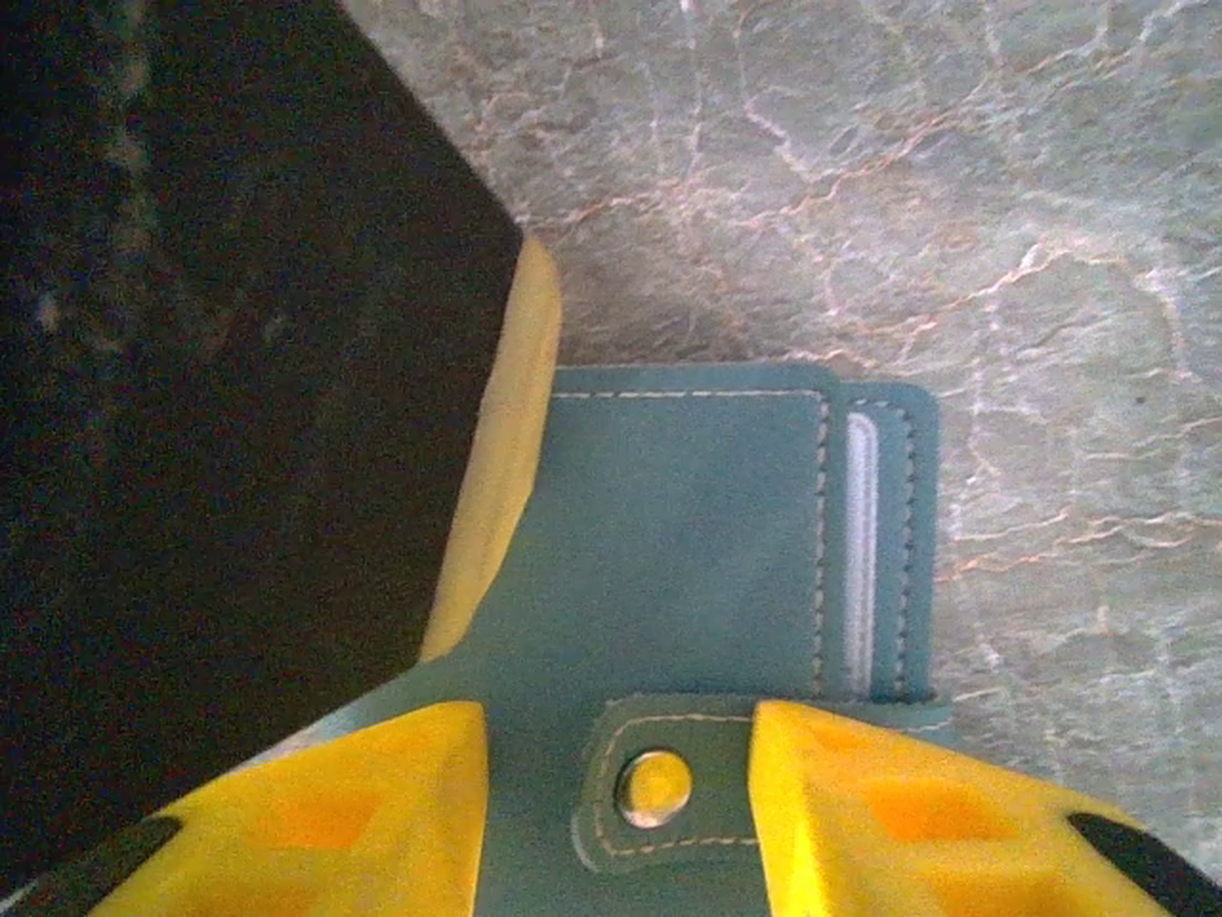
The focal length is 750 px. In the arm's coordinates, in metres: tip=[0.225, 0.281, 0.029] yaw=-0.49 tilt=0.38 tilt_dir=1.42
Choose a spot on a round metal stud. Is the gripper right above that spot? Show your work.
Round metal stud: pixel (655, 786)
Going straight down, the gripper lands at: (621, 733)
Offset right in the image ~ 0.005 m
Offset up in the image ~ -0.007 m
Image right, in the arm's axes = (cos(yaw), sin(yaw)) = (cos(-0.49), sin(-0.49)) = (0.882, -0.471)
Image up, in the arm's axes = (-sin(yaw), cos(yaw)) = (0.471, 0.882)
Move = offset right * image right + offset up * image up = 0.005 * (0.882, -0.471) + (-0.007) * (0.471, 0.882) = (0.001, -0.009) m
Goal = tip + move = (0.225, 0.281) + (0.001, -0.009) = (0.226, 0.272) m
Distance to move = sqrt(0.001**2 + (-0.009)**2) = 0.009 m
Lined up (within 0.02 m)? 0.009 < 0.02, so yes
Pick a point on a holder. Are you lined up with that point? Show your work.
Holder: pixel (688, 516)
Going straight down, the gripper lands at: (621, 733)
Offset right in the image ~ 0.008 m
Offset up in the image ~ 0.027 m
Image right, in the arm's axes = (cos(yaw), sin(yaw)) = (cos(-0.49), sin(-0.49)) = (0.882, -0.471)
Image up, in the arm's axes = (-sin(yaw), cos(yaw)) = (0.471, 0.882)
Move = offset right * image right + offset up * image up = 0.008 * (0.882, -0.471) + 0.027 * (0.471, 0.882) = (0.020, 0.020) m
Goal = tip + move = (0.225, 0.281) + (0.020, 0.020) = (0.245, 0.301) m
Distance to move = sqrt(0.020**2 + 0.020**2) = 0.028 m
Lined up (within 0.02 m)? 0.028 >= 0.02, so no
